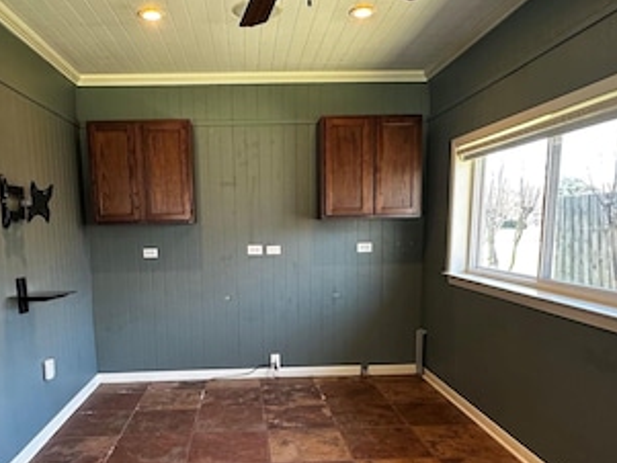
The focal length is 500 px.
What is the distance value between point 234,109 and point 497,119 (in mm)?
2036

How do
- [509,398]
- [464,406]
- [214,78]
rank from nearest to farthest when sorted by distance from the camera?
[509,398], [464,406], [214,78]

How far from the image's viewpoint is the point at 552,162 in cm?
300

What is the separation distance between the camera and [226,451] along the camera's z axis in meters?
2.85

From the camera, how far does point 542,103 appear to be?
288 cm

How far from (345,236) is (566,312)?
2.15 m

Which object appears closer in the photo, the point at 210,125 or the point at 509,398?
the point at 509,398

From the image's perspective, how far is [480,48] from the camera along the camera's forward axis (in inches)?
143

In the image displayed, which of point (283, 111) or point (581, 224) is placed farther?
point (283, 111)

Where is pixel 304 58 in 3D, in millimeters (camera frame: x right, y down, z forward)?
(-73, -1242, 4012)

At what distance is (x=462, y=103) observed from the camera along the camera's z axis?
3.89m

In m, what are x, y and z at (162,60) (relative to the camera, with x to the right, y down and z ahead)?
(-1.12, -1.23, 3.89)

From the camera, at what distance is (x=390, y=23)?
3.40 meters

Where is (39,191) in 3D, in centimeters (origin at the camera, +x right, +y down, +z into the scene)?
(-173, -23, 310)

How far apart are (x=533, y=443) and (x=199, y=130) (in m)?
3.31

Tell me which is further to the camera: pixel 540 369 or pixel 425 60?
pixel 425 60

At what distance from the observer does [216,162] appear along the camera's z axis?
4.28 metres

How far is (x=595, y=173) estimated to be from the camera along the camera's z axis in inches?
104

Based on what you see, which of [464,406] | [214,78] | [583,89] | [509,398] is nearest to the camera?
[583,89]

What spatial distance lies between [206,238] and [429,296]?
6.49 feet

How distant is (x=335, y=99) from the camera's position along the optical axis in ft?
14.6

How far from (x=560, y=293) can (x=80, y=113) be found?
3.71 m

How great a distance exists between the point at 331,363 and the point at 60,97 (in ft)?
10.1
